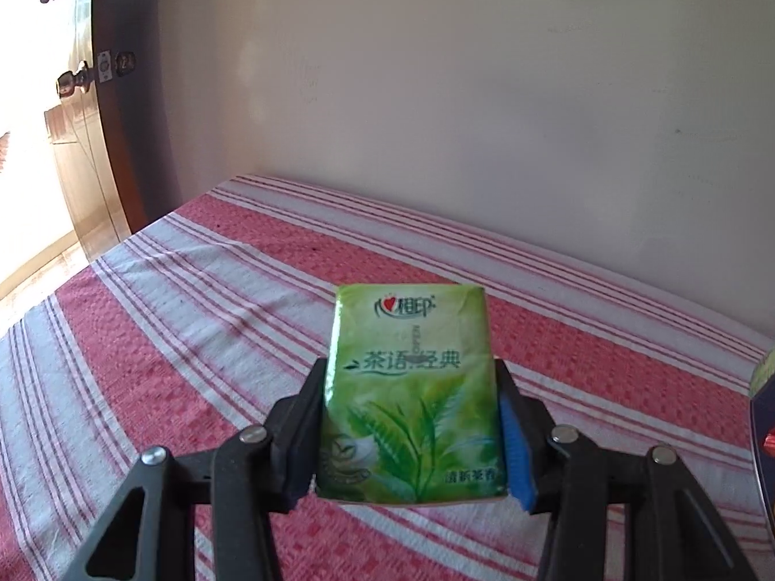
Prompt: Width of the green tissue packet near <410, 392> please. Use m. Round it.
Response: I'd say 0.05 m.

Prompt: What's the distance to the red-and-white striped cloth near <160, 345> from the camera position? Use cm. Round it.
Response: Maybe 19 cm.

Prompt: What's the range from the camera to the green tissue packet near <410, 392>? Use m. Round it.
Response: The camera is 0.10 m from the green tissue packet near <410, 392>.

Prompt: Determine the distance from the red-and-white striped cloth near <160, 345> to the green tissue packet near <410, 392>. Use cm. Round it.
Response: Close to 19 cm.

